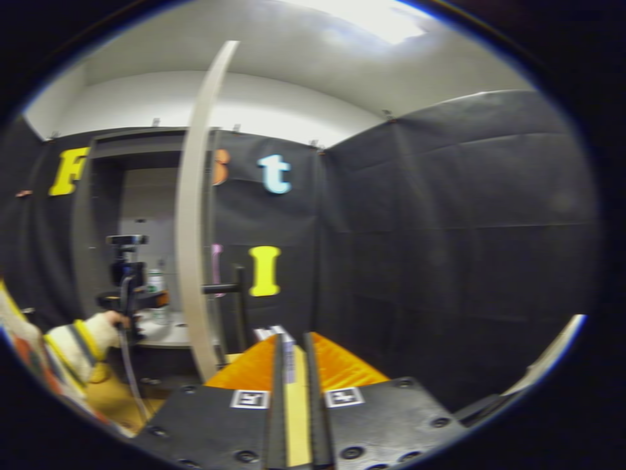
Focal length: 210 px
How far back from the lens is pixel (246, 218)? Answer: 933 mm
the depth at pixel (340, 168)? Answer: 1037 mm
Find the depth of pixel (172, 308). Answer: 435 mm
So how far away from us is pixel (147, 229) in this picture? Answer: 421 mm
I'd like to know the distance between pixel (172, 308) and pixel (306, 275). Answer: 727 mm
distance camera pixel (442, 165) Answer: 605 mm
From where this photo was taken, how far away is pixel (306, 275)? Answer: 1077 mm
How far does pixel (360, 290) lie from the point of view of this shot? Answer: 868 mm
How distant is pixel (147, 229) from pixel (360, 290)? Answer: 834 mm
